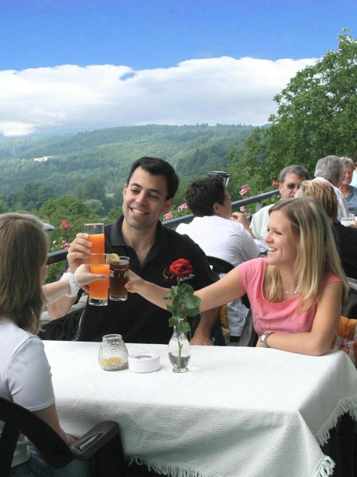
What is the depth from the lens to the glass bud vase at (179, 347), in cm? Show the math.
Edge pixels: (179, 329), (179, 372)
Actual size across the line of sight ~ 11.0 cm
Size in the image = 372 - 329 = 43 px
Focal length ~ 640 px
Depth = focal length * actual size / size in the image = 640 * 11.0 / 43 = 163.7 cm
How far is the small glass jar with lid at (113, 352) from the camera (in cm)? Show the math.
Edge pixels: (113, 334), (113, 371)
Actual size across the line of sight ~ 9.7 cm
Size in the image = 371 - 334 = 37 px
Depth = focal length * actual size / size in the image = 640 * 9.7 / 37 = 167.8 cm
